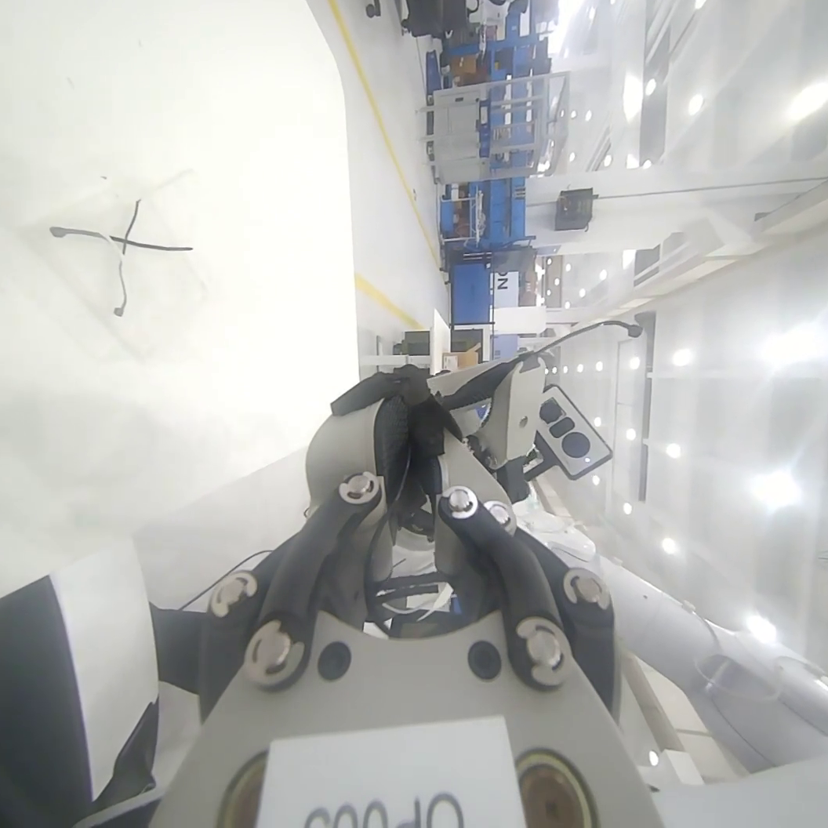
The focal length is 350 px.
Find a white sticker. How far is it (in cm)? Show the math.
Location: (443, 775)
Edge pixels: (266, 772), (515, 772)
Size in the image = 515 - 266 = 249 px
Real size: about 3.4 cm
Distance = focal length * real size / size in the image = 350 * 3.4 / 249 = 4.8 cm
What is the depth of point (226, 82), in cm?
32.6
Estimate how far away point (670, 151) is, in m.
4.76
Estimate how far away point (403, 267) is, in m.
3.71
